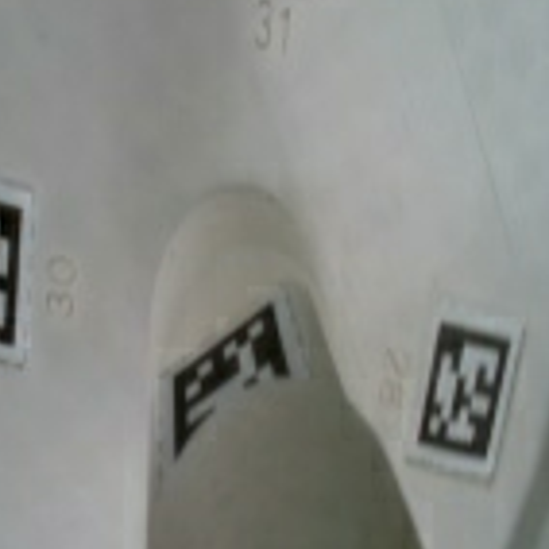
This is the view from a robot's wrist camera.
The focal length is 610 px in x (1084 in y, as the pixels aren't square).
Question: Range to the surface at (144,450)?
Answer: 0.15 meters from the camera.

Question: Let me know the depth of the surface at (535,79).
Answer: Depth: 0.15 meters.

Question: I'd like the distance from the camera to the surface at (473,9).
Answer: Roughly 0.15 meters.

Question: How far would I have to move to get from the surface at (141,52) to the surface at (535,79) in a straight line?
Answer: Roughly 0.09 meters in a straight line.

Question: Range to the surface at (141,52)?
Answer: Roughly 0.14 meters from the viewpoint.

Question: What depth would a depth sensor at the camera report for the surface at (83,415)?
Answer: It's roughly 0.15 meters from the lens.

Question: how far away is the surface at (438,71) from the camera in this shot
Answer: It's 0.15 meters away.

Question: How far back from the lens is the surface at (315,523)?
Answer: Approximately 0.07 meters.

